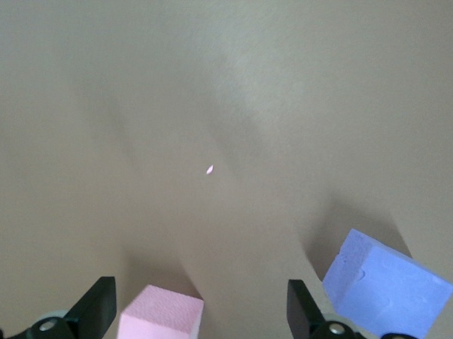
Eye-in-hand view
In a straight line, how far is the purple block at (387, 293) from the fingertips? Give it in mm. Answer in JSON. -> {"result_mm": 139}
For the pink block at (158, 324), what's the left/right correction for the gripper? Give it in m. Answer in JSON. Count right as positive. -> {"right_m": -0.041}
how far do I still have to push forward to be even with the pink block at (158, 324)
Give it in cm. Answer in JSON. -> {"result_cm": 6.8}
